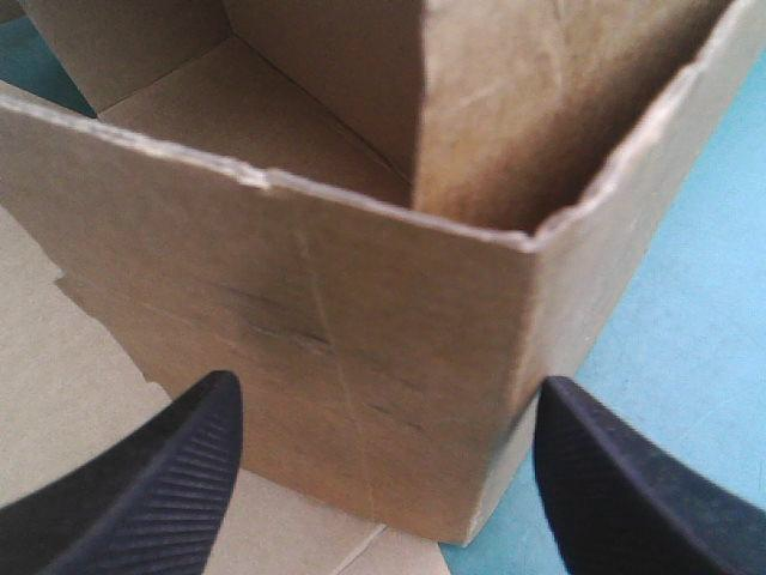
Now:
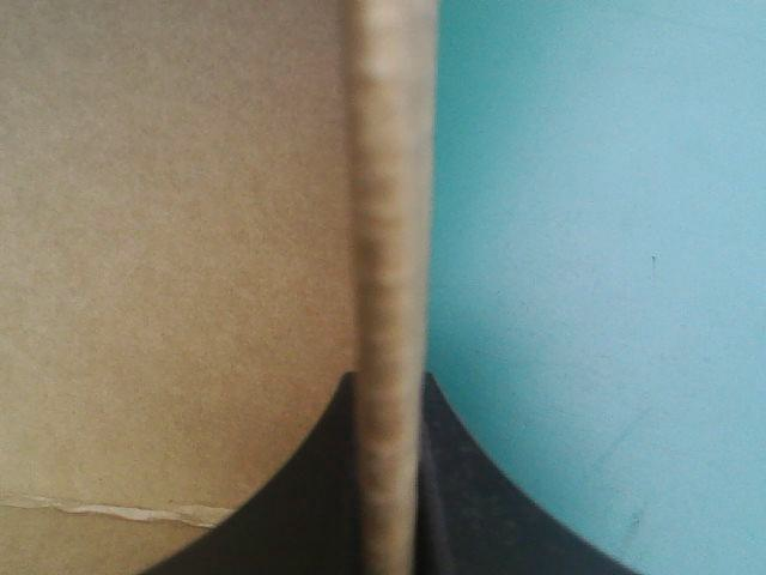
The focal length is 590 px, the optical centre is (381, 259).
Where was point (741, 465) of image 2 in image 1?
out of view
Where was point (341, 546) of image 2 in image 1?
on the gripper
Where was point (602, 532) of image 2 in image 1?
out of view
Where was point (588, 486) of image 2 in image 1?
out of view
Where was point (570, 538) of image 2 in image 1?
on the gripper
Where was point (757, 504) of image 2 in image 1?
out of view
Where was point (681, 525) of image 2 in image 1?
out of view
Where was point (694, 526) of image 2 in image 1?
out of view
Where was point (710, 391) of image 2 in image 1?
out of view
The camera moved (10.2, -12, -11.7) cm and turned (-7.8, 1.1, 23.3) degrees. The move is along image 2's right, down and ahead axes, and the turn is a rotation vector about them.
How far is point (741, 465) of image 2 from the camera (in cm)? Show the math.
Same point in image 1: out of view, so can't triangulate
Depth ≈ 31.7 cm
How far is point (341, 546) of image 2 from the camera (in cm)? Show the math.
Same point in image 1: it moves with the camera, so can't triangulate
Depth ≈ 6.4 cm
